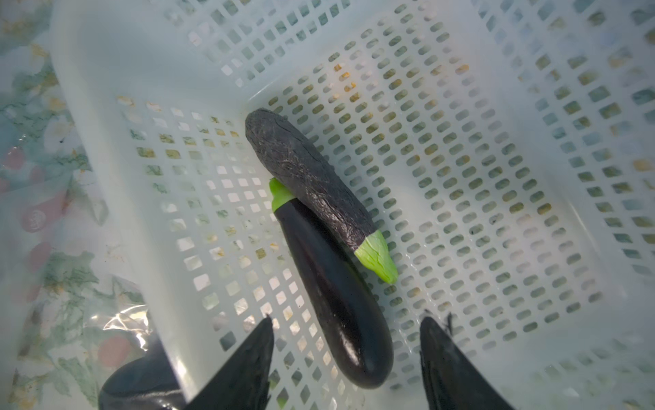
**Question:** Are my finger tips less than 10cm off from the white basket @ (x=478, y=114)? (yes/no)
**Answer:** no

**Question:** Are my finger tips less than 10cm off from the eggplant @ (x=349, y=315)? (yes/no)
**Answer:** yes

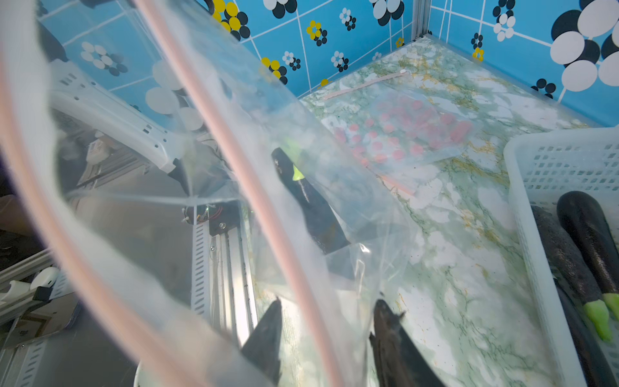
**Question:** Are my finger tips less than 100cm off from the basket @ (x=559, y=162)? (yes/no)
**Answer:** yes

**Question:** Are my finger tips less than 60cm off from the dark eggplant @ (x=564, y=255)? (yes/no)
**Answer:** yes

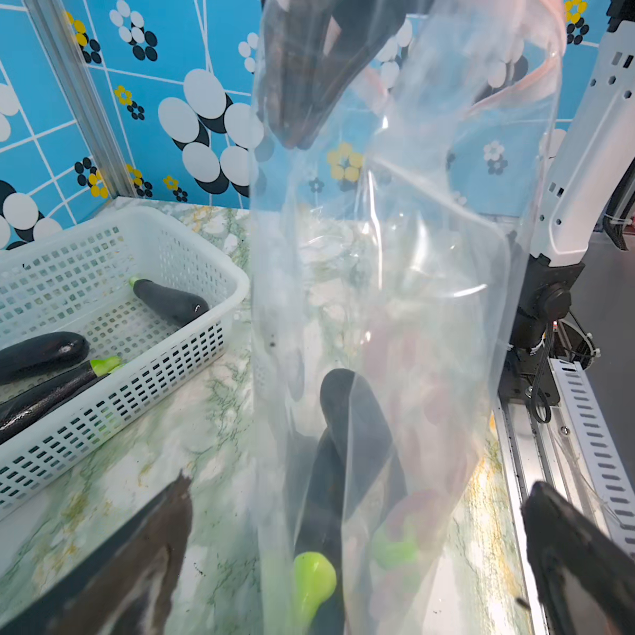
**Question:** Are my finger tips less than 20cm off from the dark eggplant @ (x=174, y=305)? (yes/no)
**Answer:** no

